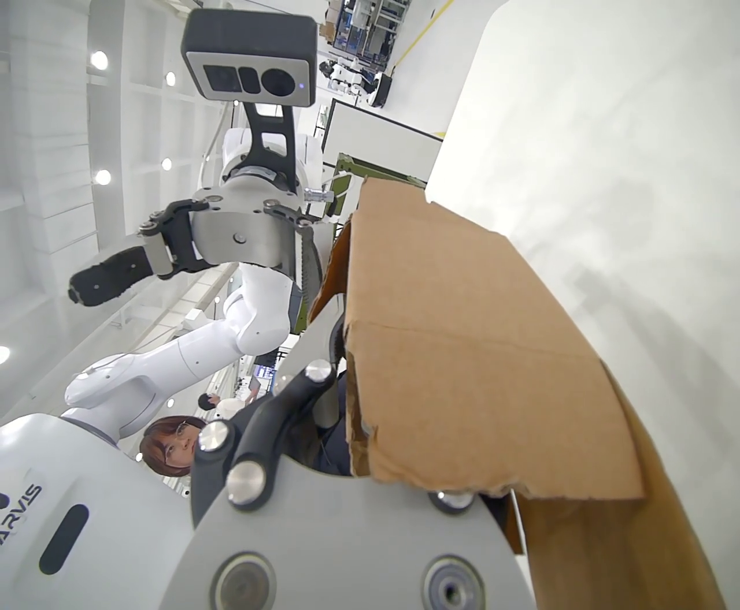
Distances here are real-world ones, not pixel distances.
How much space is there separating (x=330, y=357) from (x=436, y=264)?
5.2 centimetres

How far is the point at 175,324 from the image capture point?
17.643 ft

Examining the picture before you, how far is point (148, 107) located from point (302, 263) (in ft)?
19.889

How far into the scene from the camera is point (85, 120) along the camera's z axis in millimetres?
3521

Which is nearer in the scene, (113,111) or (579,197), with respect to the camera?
(579,197)

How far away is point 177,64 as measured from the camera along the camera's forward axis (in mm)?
4509

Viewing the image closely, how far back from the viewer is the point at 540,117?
26.9 centimetres

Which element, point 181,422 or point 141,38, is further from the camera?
point 141,38

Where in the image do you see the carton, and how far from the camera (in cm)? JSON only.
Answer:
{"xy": [463, 324], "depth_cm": 8.1}

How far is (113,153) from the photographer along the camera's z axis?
12.819ft

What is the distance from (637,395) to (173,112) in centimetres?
662.9

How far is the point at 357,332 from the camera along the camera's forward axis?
0.240ft

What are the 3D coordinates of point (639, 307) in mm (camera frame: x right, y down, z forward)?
(176, 13, 157)

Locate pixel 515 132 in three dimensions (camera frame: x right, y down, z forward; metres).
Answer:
(0.181, -0.179, 0.305)

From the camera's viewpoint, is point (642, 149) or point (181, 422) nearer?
point (642, 149)

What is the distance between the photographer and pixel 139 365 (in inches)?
17.34

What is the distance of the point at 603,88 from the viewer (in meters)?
0.201

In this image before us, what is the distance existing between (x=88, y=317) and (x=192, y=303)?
1851mm
